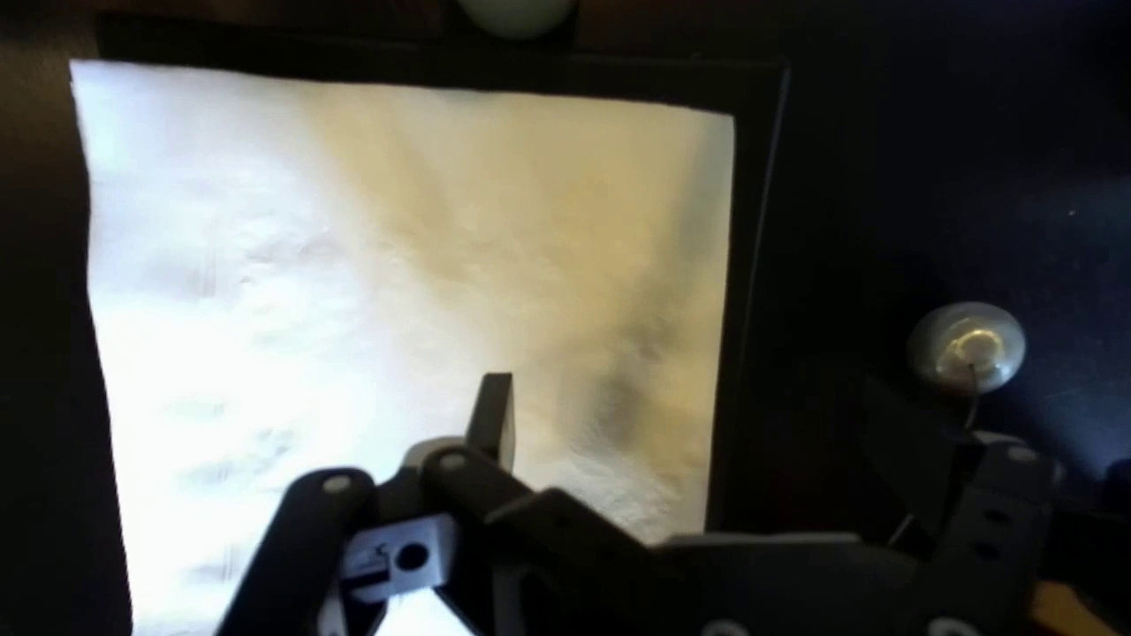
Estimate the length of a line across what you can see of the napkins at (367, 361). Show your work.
Actual span ≈ 16.3 cm
Edge pixels: (99, 347), (716, 381)
Span in pixels = √((716 - 99)² + (381 - 347)²) = 618 px
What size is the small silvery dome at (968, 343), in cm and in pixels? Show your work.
Actual span ≈ 3.8 cm
Edge pixels: (948, 392), (985, 303)
Span in pixels = √((985 - 948)² + (392 - 303)²) = 96 px
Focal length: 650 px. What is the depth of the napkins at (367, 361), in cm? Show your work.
Distance from the camera = focal length × actual span / span in pixels = 650 × 16.3 / 618 = 17.1 cm
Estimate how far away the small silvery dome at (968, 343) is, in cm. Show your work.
Distance from the camera = focal length × actual span / span in pixels = 650 × 3.8 / 96 = 25.7 cm
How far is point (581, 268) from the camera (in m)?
0.174
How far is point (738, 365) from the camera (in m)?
0.273
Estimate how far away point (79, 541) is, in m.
0.291
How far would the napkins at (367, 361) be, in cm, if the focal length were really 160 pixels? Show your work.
Distance from the camera = focal length × actual span / span in pixels = 160 × 16.3 / 618 = 4.2 cm
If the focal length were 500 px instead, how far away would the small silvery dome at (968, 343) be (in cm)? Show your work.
Distance from the camera = focal length × actual span / span in pixels = 500 × 3.8 / 96 = 19.8 cm
